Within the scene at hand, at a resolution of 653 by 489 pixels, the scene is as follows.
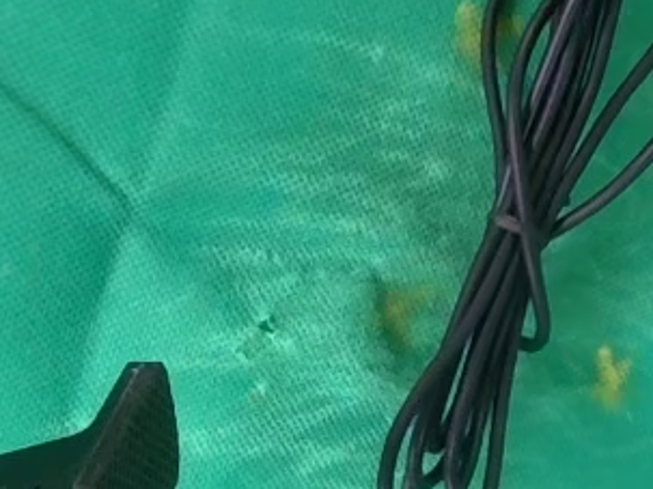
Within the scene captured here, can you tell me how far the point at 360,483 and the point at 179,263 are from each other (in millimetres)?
62

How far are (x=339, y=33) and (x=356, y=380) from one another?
0.07 meters

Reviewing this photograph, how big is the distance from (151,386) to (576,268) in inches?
4.14

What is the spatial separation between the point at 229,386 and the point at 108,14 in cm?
7.4

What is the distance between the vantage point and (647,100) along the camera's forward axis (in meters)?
0.20

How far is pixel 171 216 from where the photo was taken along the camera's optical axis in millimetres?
184

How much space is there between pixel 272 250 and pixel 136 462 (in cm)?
6.8

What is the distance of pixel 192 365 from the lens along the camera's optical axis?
0.19m

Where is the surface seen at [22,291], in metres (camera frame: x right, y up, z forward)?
(-0.056, -0.009, 0.180)

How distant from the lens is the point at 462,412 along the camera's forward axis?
0.19 meters

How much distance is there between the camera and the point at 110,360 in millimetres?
186

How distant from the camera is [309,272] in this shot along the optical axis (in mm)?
190

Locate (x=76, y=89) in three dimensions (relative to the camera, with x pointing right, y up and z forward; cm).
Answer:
(-4.4, 2.7, 17.7)

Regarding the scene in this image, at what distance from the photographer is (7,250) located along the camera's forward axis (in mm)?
179

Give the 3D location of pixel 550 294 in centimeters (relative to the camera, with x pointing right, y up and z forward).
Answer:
(5.0, -1.1, 20.4)

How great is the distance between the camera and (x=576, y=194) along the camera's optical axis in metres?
0.20

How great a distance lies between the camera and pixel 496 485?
20.3cm

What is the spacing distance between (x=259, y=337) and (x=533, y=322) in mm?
59
